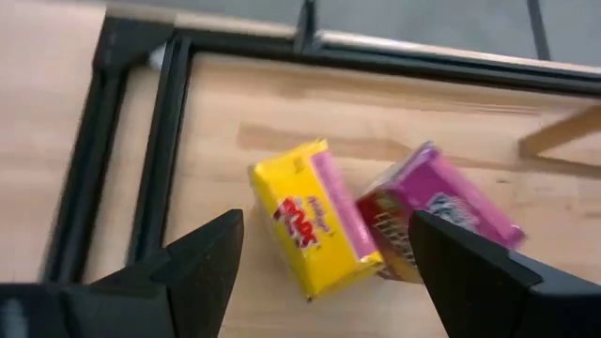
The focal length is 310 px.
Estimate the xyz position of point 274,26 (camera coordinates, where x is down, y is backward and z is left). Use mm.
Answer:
(-146, -305, 28)

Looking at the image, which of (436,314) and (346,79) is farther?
(346,79)

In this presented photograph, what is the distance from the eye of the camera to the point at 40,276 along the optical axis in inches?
8.28

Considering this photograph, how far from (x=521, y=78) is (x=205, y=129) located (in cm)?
34.7

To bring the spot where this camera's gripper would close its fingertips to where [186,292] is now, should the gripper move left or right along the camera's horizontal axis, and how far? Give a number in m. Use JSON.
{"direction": "left", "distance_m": 0.035}

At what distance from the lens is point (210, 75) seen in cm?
29.2

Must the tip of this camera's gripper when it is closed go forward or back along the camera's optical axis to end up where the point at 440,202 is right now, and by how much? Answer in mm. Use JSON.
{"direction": "forward", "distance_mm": 49}

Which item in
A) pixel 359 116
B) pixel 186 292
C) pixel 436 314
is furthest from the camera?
pixel 359 116

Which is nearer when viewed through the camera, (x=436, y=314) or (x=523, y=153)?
(x=436, y=314)

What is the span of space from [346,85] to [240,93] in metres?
0.108

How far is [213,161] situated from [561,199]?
1.160ft

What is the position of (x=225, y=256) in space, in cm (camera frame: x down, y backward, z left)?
(2.4, -8.6, 2.2)

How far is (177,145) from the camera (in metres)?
0.270

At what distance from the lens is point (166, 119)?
264mm

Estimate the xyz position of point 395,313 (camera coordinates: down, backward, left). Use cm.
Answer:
(12.0, -25.8, -8.0)

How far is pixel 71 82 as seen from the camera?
250 millimetres

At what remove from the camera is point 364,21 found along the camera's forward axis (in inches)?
50.14

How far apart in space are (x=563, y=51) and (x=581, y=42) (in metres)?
0.123

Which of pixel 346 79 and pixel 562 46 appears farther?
pixel 562 46

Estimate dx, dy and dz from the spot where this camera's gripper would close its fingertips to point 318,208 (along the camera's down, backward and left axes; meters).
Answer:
(-0.001, -0.037, 0.002)

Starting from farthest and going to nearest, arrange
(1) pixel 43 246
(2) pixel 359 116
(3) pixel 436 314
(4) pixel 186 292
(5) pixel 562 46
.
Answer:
(5) pixel 562 46 > (2) pixel 359 116 > (3) pixel 436 314 > (1) pixel 43 246 > (4) pixel 186 292

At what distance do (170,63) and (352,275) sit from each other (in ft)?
0.807

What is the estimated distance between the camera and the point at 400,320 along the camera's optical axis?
257 millimetres

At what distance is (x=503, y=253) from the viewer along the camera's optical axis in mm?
73

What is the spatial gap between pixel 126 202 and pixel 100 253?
0.043m

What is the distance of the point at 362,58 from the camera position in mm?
309

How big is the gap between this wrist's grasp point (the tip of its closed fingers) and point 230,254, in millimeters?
37
